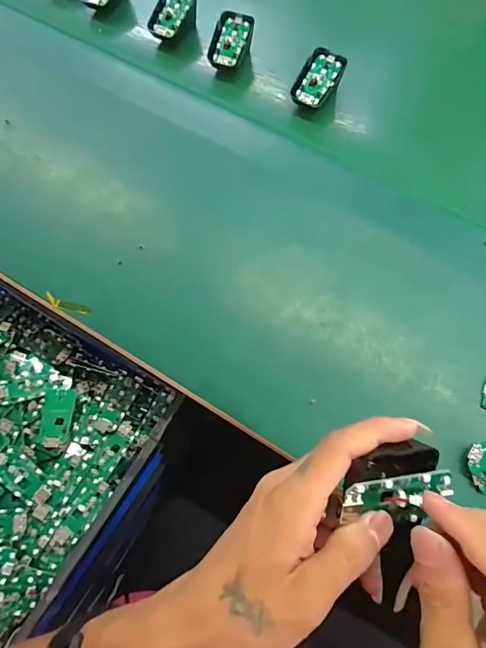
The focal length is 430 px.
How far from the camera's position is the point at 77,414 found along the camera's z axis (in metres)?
0.48

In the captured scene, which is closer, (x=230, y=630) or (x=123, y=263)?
(x=230, y=630)

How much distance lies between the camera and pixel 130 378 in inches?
19.53

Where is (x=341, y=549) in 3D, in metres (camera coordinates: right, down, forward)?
(0.048, 0.109, 0.206)

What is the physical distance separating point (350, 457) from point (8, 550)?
0.37m

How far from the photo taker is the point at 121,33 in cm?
59.3

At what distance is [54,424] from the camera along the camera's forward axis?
1.522ft

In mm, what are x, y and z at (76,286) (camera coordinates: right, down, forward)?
(-168, -38, 443)

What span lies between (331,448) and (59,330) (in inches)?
16.59

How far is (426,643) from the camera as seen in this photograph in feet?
0.63

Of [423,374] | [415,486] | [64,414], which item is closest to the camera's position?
[415,486]

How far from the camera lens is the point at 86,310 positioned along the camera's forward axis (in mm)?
419

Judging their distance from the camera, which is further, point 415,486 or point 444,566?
point 415,486

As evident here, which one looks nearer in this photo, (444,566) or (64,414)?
(444,566)

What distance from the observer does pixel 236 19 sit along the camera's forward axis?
522 mm

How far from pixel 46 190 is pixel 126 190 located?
0.286 feet

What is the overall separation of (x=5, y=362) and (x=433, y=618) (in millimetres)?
474

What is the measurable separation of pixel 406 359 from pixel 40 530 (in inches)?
15.37

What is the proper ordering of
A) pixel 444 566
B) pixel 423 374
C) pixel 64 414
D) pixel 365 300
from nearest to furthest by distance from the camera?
pixel 444 566
pixel 423 374
pixel 365 300
pixel 64 414

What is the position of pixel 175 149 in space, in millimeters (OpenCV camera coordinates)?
(-74, -193, 476)

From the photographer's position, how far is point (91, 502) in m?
0.44

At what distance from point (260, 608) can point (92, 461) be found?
0.31 metres

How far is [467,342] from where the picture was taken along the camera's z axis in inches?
15.26
